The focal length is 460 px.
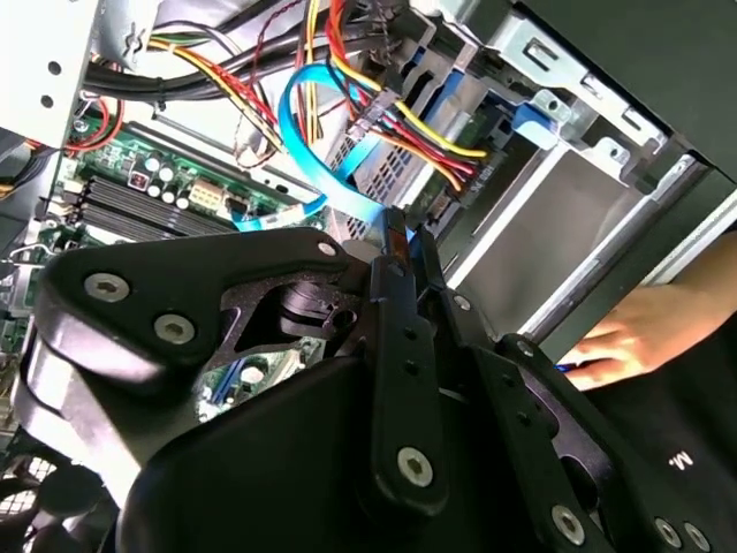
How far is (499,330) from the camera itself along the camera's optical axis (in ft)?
0.840

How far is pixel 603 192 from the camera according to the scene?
21.7cm

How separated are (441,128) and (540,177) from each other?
0.147ft

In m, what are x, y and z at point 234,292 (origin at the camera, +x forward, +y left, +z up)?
(0.089, 0.026, -0.003)

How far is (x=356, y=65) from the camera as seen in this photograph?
279 millimetres

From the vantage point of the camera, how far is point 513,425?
0.082 m

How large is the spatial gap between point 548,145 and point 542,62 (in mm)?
33

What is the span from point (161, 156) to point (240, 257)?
0.757ft

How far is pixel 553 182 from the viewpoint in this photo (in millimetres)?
258

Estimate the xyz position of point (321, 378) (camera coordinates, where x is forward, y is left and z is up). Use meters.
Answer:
(0.083, 0.008, -0.019)

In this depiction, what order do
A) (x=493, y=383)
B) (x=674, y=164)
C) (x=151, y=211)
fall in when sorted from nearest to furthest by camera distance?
(x=493, y=383) < (x=674, y=164) < (x=151, y=211)

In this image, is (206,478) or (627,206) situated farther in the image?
(627,206)

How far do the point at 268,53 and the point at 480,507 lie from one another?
221 millimetres

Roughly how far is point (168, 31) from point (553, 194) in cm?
22.9

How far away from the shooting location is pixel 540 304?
0.686 ft

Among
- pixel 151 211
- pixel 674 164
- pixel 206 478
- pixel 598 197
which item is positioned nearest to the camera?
pixel 206 478

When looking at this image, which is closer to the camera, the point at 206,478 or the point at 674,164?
the point at 206,478

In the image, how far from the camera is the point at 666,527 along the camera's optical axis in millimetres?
80

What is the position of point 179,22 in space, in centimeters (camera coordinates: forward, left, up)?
(24.0, 10.0, 13.4)

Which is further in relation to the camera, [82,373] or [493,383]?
[493,383]

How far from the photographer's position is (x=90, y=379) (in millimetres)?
68

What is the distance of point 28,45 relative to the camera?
0.398ft

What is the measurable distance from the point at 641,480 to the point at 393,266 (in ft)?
0.238
